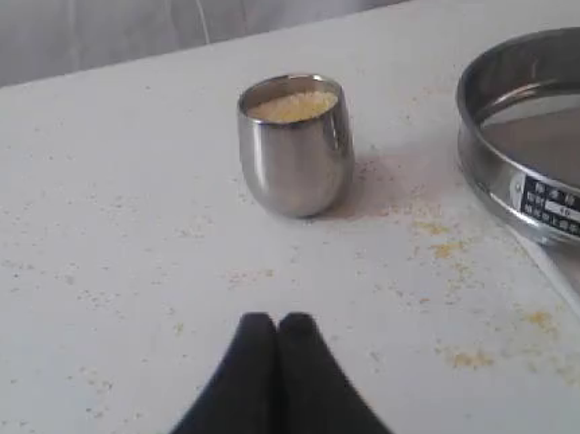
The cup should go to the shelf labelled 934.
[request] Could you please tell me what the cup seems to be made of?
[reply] Shiny metal, likely steel
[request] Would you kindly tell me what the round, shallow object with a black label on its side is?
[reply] It appears to be a sieve.
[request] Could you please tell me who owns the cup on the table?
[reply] I'm sorry, but I can't tell from the photo who owns the cup.
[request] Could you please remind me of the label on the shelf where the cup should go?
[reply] Shelf 934
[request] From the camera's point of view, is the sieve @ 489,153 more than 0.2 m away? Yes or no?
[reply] yes
